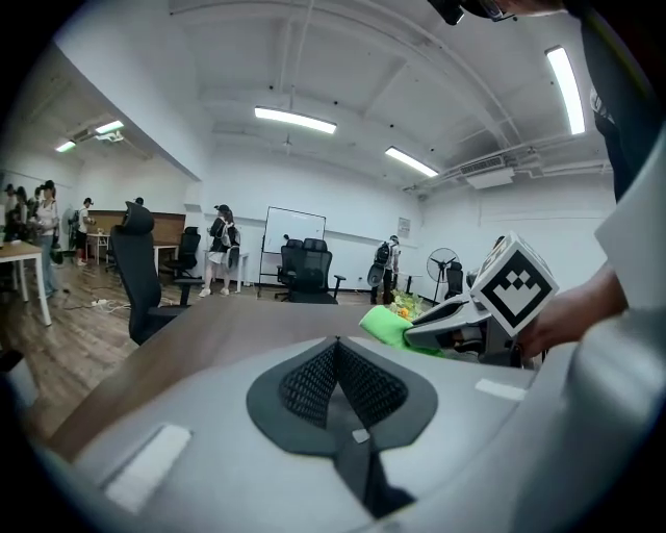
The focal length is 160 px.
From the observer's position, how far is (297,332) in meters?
0.443

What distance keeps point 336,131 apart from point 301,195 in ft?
4.857

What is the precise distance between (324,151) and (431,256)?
333.4 centimetres

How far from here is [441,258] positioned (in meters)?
3.091

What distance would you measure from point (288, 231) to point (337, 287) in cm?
169.0

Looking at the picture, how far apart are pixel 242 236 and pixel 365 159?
320.7cm

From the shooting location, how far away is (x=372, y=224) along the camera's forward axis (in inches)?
150.89

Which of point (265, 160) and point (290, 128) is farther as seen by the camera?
point (265, 160)

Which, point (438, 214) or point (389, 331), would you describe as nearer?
point (389, 331)

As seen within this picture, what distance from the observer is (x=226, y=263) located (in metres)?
2.384

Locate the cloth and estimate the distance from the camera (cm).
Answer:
[387,322], 22.4 cm

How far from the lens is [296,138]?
2.678 m

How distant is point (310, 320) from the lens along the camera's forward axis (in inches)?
21.32

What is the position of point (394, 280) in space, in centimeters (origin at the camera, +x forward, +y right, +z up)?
(352.2, 139.2, -44.4)

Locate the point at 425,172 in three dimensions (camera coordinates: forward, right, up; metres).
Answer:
(2.525, 1.713, 1.708)

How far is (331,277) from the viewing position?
364.8 cm

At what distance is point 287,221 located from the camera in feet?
9.651
